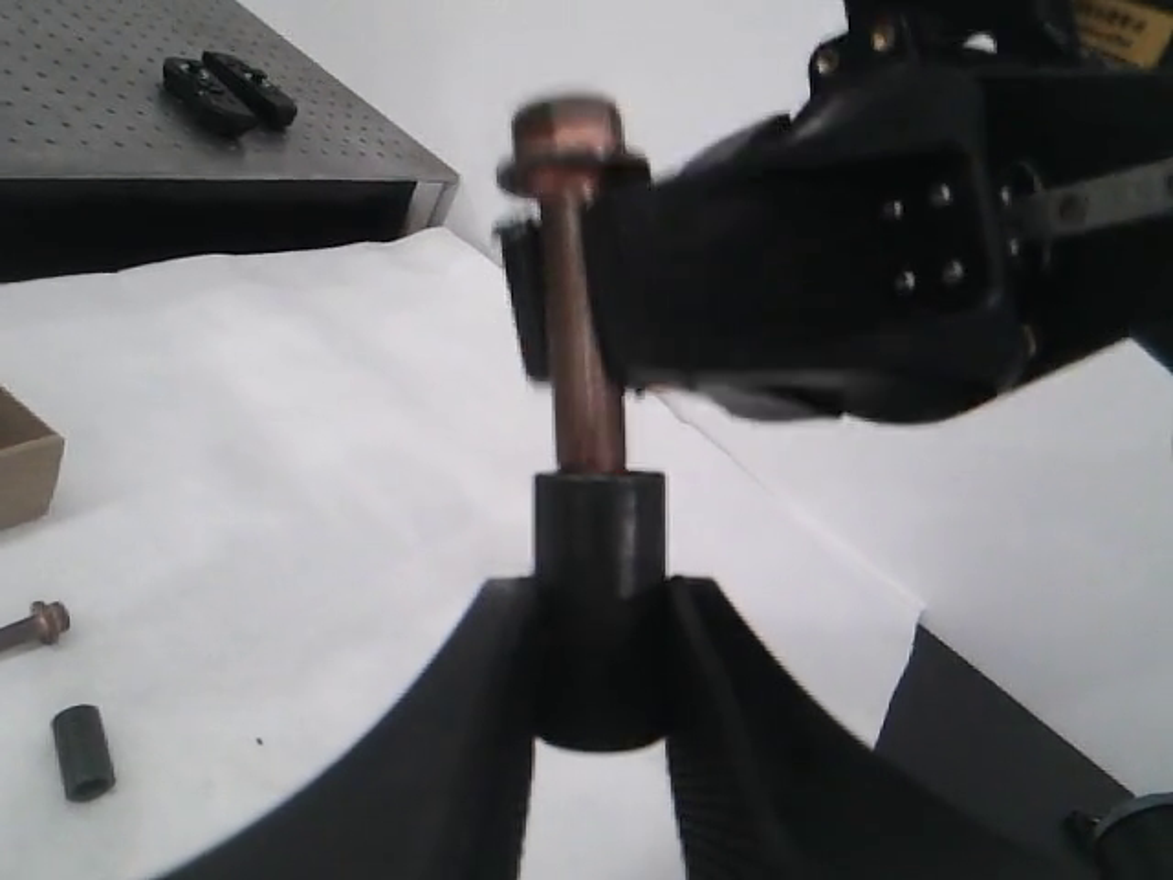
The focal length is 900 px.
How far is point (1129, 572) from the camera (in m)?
0.71
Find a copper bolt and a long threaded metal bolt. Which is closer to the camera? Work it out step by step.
Copper bolt: at (576, 127), depth ≈ 12.1 cm
Long threaded metal bolt: at (46, 622), depth ≈ 40.3 cm
Compare the depths: 12.1 < 40.3
Closer: copper bolt
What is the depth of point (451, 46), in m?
0.94
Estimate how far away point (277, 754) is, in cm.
41.9
